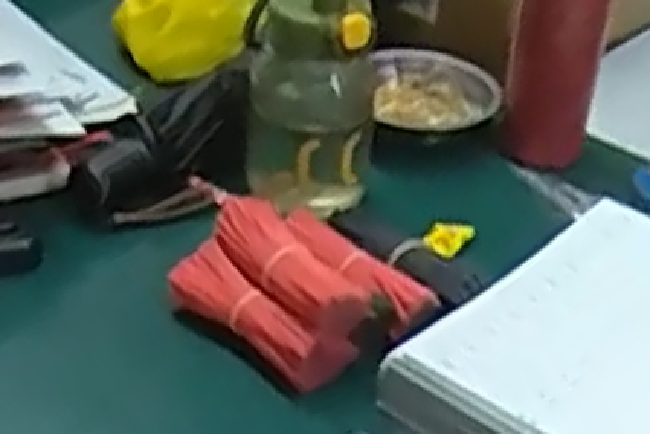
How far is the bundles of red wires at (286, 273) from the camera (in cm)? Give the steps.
Edge pixels: (194, 179), (420, 325)
Actual size ≈ 16.8 cm
Size in pixels = sqrt((420 - 194)^2 + (325 - 179)^2) = 269 px
Focal length ≈ 1220 px
Distance from the camera = focal length * actual size / size in pixels = 1220 * 16.8 / 269 = 76.2 cm
